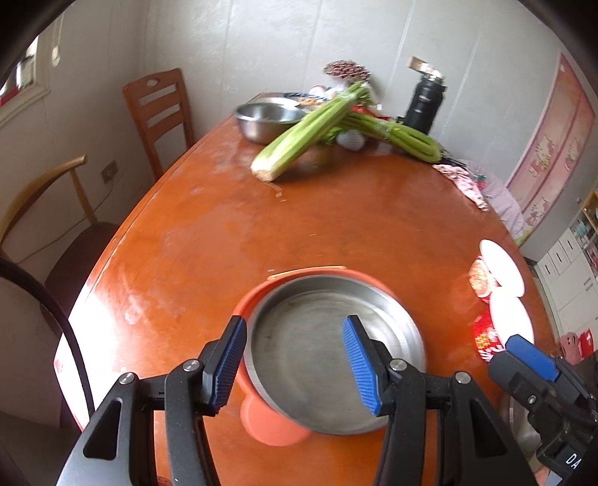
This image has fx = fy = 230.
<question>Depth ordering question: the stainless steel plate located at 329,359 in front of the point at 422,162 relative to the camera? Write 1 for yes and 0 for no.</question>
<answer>1</answer>
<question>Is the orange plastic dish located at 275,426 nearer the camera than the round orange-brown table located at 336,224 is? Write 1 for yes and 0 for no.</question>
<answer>1</answer>
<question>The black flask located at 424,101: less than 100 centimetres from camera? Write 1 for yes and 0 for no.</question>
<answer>1</answer>
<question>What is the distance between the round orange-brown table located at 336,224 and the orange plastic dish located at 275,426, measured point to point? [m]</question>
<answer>0.253 metres</answer>
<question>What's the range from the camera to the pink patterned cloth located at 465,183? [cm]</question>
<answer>49.6 centimetres</answer>
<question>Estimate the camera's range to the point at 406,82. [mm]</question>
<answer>757 millimetres</answer>
